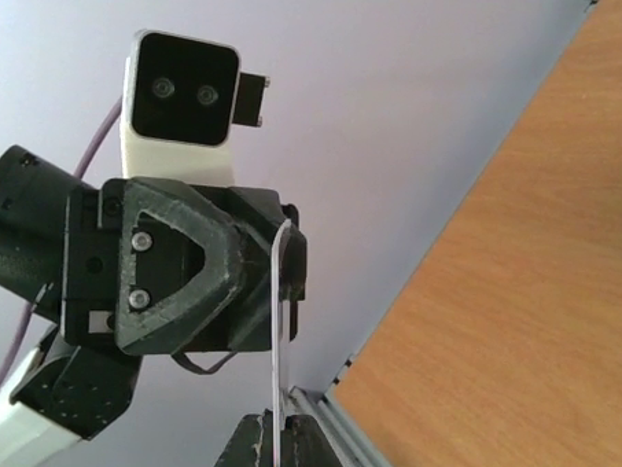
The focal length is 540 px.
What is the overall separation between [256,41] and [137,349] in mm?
558

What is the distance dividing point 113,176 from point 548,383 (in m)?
0.50

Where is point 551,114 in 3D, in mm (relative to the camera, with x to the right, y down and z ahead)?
(293, -145, 684)

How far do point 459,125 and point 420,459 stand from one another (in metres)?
0.47

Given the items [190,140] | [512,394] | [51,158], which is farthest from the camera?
[51,158]

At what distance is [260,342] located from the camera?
0.652ft

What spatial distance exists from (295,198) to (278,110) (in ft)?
0.38

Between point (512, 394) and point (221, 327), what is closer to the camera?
point (221, 327)

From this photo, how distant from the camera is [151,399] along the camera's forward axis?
0.71 metres

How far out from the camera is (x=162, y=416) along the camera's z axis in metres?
0.72

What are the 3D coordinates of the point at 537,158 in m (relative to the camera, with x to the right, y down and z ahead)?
(0.266, -0.088, 0.656)

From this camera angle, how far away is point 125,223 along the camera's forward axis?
19.5 cm

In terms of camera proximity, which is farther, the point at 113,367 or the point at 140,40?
the point at 113,367

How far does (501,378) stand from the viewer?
512 mm

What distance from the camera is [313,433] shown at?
3.26 inches

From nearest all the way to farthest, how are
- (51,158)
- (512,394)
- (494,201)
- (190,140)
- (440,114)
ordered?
(190,140) < (512,394) < (51,158) < (494,201) < (440,114)

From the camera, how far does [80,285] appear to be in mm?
209

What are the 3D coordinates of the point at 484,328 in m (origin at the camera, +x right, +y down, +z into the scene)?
(0.178, 0.099, 0.565)

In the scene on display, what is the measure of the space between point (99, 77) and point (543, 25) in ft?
2.05

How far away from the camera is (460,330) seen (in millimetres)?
590

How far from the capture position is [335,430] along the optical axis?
661mm

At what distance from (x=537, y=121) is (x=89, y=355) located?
2.004 ft

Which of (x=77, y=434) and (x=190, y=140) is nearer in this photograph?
(x=190, y=140)
